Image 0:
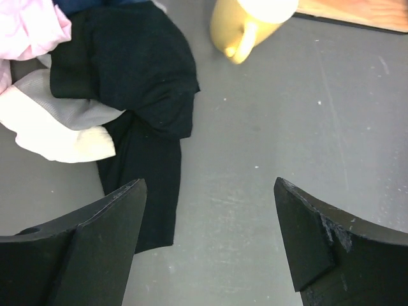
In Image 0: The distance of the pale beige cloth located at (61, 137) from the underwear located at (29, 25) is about 10.2 cm.
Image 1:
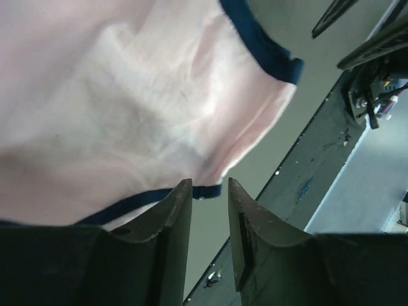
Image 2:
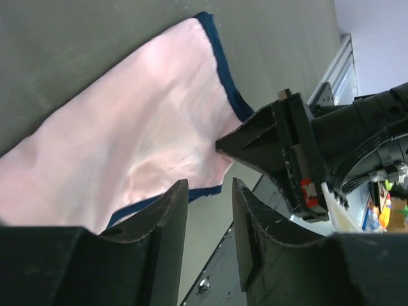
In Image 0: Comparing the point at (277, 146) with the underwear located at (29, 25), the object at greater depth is the point at (277, 146).
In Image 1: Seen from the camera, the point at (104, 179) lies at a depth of 14.1 cm.
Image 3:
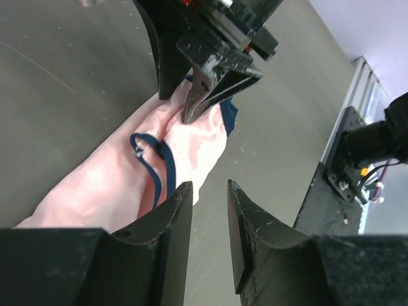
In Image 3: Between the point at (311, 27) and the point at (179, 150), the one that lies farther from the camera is the point at (311, 27).
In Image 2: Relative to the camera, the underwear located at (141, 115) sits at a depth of 20.3 cm.
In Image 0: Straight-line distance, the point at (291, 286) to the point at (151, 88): 33.6 cm.
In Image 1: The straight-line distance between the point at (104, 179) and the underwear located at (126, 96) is 5.0 cm.
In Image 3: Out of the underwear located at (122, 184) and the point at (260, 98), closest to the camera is the underwear located at (122, 184).
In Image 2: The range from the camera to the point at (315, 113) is 44.6 cm.
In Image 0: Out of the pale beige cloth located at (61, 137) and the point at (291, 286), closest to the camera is the pale beige cloth located at (61, 137).
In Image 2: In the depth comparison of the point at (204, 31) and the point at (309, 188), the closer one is the point at (309, 188).
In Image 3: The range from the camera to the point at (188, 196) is 11.9 cm.
